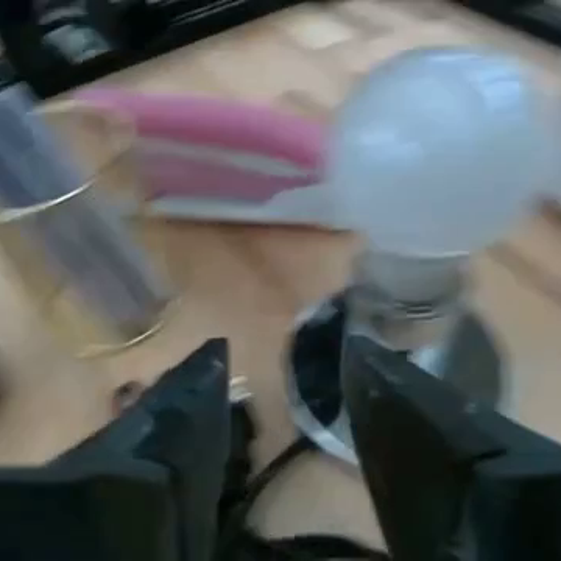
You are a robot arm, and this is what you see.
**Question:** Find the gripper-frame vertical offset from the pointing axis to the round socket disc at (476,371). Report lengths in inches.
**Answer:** 2.5 in down.

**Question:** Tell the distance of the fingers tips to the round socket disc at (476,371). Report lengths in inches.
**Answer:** 5.8 in.

